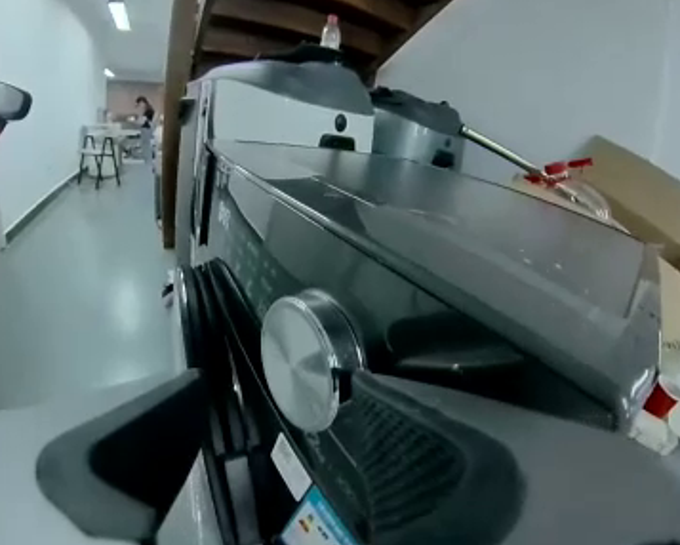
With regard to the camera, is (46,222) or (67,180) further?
(67,180)

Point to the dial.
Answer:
(309, 355)

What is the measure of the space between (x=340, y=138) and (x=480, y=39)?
1.14 m

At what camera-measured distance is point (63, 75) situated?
5.491ft

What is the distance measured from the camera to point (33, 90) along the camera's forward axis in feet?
4.11

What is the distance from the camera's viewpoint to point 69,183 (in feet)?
7.43

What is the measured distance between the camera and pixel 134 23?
7.277 ft

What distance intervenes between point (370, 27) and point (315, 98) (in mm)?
1258

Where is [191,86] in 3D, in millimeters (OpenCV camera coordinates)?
(-499, -643, 776)

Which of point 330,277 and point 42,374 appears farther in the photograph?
point 42,374

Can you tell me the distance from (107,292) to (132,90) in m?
3.67

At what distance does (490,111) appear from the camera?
1246 mm

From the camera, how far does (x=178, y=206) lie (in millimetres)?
1051

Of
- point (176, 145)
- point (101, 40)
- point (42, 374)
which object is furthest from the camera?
point (101, 40)

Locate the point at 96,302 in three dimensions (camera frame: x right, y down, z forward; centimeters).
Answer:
(-119.0, 18.9, 112.1)

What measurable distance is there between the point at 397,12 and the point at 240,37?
0.90m

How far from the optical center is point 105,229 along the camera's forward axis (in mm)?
1729

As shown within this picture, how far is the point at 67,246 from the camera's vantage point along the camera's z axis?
1402 mm
